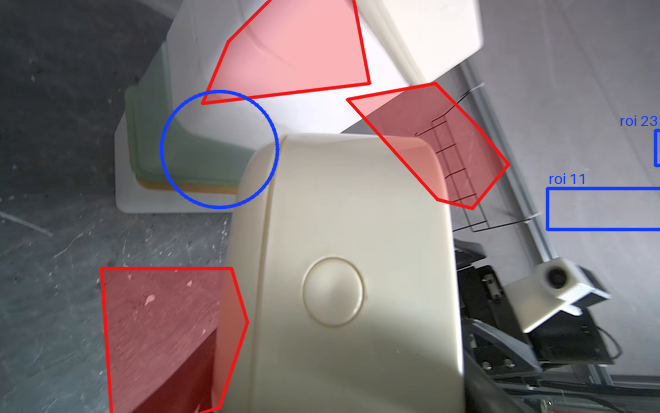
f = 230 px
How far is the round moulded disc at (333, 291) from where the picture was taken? It's roughly 2.3 in from the lens.
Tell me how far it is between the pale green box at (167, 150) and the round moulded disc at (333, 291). 10.4 in or so.
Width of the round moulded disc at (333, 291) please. That'd be about 0.6 in.
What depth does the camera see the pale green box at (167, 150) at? The camera is 9.7 in from the pale green box at (167, 150).
